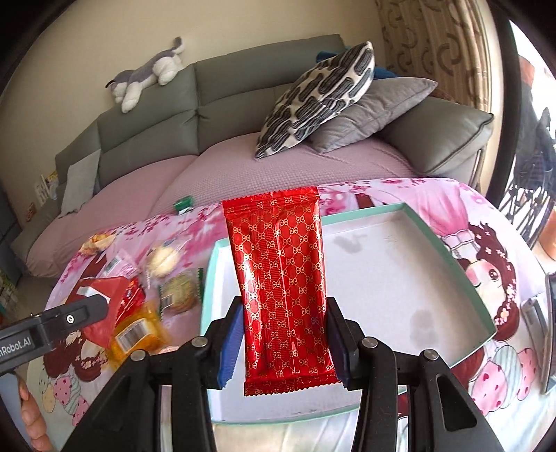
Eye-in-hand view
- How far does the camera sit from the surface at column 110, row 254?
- Approx. 36.8 cm.
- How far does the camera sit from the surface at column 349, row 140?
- Approx. 48.5 cm.
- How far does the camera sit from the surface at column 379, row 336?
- Approx. 18.5 cm.
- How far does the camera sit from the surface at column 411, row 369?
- Approx. 6.3 cm.
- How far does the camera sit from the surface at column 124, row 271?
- Approx. 27.0 cm.
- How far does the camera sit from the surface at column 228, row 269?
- Approx. 28.8 cm.
